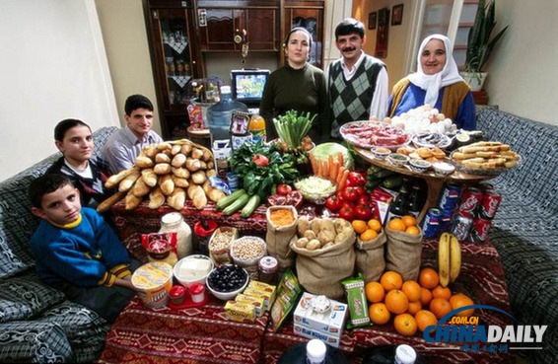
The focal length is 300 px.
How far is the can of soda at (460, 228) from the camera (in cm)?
151.8
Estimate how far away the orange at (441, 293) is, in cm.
149.3
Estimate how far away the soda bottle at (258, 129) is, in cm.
215.8
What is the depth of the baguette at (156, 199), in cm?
179.1
